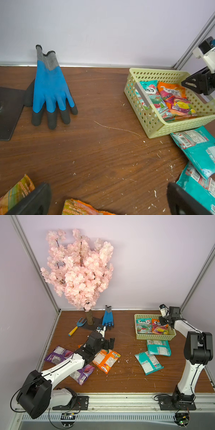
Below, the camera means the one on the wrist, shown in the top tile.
(1) How much higher or lower than the tool line is the orange packet near x=81, y=207, as seen by the wrist camera? A rough figure will do.
Solution: Down by 14cm.
(2) How far left or right of the fingertips is the orange packet near x=81, y=207? A rough figure will do.
Solution: Left by 4cm.
(3) How far must you still advance to be level with the orange packet near x=81, y=207? A rough figure will do.
Solution: Around 6cm.
